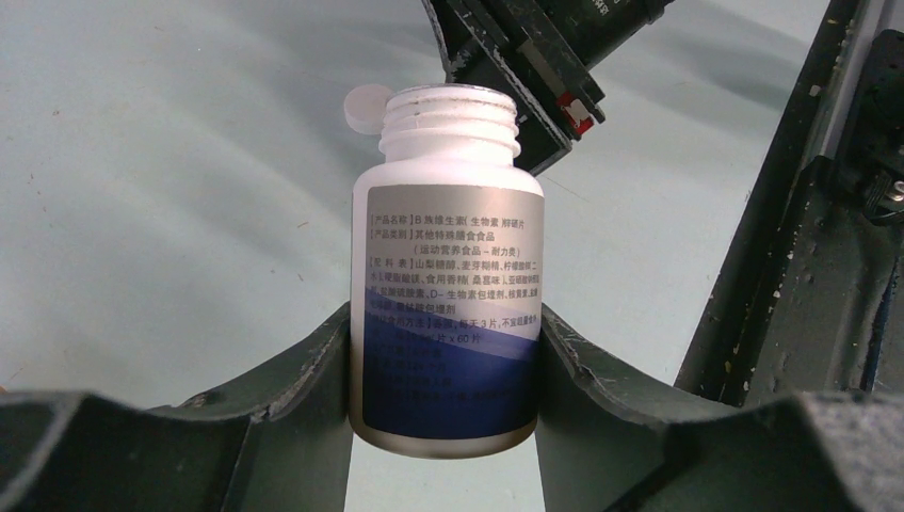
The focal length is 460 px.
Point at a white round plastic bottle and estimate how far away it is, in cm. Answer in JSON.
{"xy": [447, 207], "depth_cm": 9.9}
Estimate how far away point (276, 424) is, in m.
0.071
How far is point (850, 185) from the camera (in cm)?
31.8
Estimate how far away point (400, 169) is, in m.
0.103
